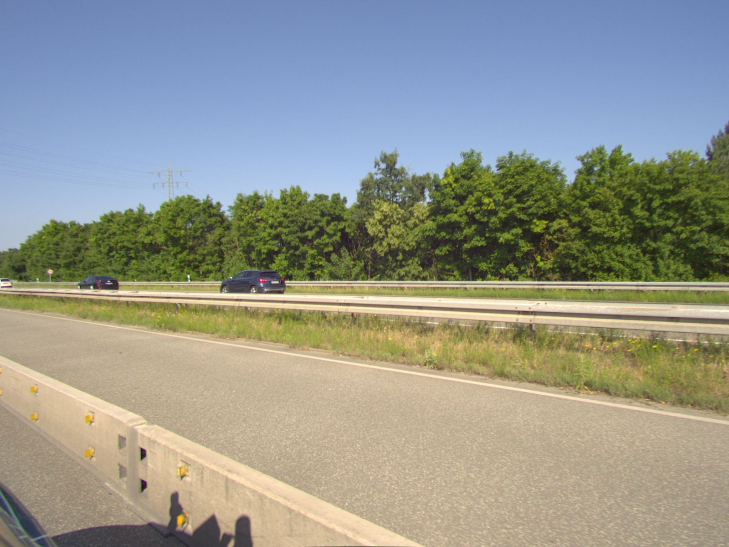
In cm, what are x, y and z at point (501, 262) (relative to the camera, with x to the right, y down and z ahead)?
(812, -62, 2698)

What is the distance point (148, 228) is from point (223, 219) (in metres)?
7.96

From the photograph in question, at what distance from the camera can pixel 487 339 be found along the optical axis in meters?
7.80

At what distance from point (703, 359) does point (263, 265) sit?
3907cm

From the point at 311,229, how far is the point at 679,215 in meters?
26.2

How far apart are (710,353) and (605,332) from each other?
168cm

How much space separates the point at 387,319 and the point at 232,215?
1750 inches

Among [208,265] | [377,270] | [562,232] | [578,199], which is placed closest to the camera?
[562,232]

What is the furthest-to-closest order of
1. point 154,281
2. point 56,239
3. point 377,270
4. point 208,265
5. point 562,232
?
point 56,239 > point 154,281 > point 208,265 > point 377,270 > point 562,232

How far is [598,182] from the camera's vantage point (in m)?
24.6

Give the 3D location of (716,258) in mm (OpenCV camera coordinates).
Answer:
(16202, -678, 21005)

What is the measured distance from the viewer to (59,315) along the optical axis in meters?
18.2

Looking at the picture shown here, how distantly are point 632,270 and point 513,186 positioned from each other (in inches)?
283

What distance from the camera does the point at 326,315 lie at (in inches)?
458

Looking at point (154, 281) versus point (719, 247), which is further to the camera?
point (154, 281)

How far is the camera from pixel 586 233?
78.0ft

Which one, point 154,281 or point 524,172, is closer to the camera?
point 524,172

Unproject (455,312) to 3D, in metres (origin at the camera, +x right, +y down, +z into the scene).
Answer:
(1.61, 0.66, 7.99)

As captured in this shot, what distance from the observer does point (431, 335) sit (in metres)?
8.46

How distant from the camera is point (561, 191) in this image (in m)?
25.5

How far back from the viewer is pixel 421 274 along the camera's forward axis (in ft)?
99.9

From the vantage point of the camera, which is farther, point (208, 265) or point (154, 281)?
point (154, 281)

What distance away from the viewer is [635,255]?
22.2 metres
